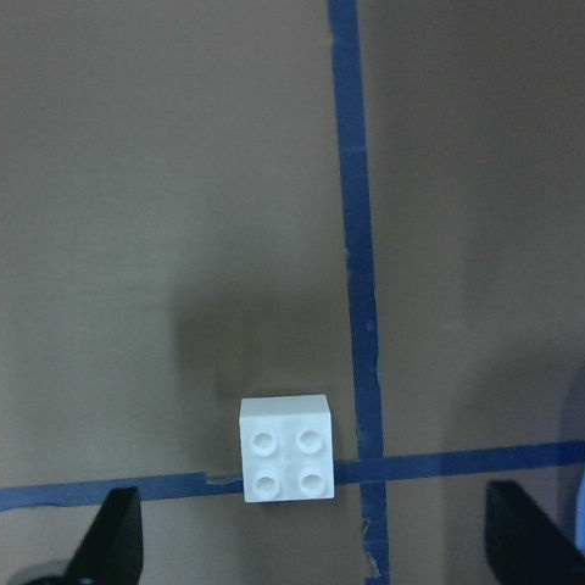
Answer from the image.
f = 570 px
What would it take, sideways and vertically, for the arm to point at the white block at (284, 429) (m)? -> 0.006 meters to the left; 0.006 meters up
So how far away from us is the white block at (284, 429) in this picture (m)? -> 0.198 meters
